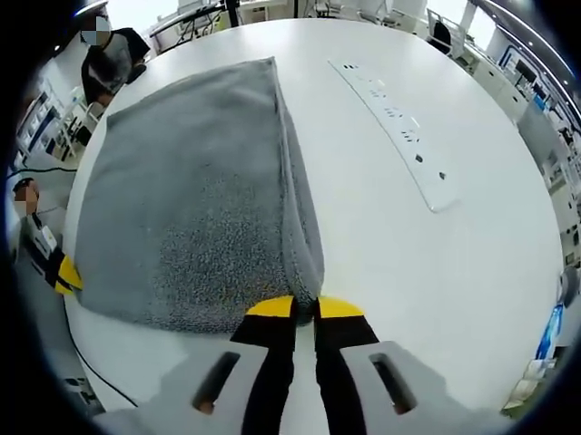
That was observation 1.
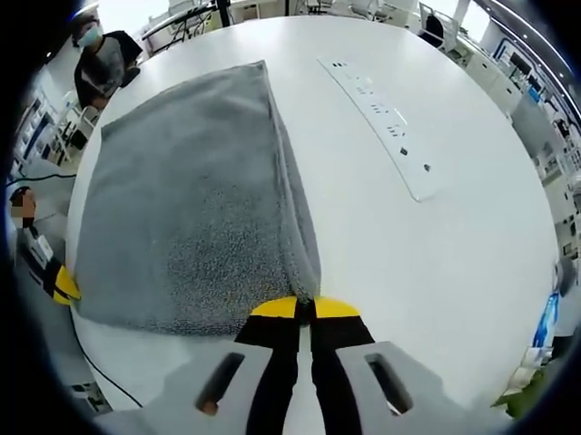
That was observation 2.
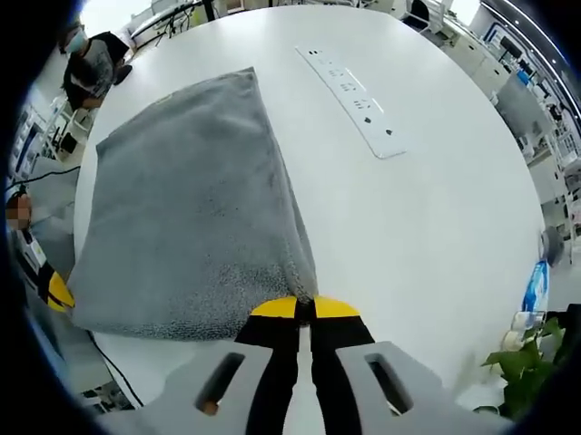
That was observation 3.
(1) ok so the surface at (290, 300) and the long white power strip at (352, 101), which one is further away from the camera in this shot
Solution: The long white power strip at (352, 101)
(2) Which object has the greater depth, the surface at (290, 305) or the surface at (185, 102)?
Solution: The surface at (185, 102)
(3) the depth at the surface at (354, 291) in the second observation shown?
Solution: Approximately 5.5 in
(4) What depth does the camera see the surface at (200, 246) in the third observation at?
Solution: Approximately 5.3 in
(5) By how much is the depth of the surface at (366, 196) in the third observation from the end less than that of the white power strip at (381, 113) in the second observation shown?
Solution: 2.1 in
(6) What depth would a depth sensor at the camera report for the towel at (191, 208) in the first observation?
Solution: Approximately 5.5 in
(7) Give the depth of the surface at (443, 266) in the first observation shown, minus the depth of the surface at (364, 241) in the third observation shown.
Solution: -2.3 in
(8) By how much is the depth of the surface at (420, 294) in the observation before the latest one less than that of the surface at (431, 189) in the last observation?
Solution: 2.7 in
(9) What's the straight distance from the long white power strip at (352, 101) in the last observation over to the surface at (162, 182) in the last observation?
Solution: Approximately 10.3 in
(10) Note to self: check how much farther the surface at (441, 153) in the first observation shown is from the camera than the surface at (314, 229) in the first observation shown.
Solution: Approximately 1.4 in
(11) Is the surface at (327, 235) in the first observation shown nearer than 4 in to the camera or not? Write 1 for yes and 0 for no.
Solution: 0
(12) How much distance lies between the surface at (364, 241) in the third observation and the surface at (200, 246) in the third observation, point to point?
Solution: Approximately 6.0 in
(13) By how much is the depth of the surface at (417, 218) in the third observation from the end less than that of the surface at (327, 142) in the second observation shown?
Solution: 1.6 in
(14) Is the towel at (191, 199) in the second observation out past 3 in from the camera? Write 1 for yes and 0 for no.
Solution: 1
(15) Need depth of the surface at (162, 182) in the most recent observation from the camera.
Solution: Approximately 6.0 in
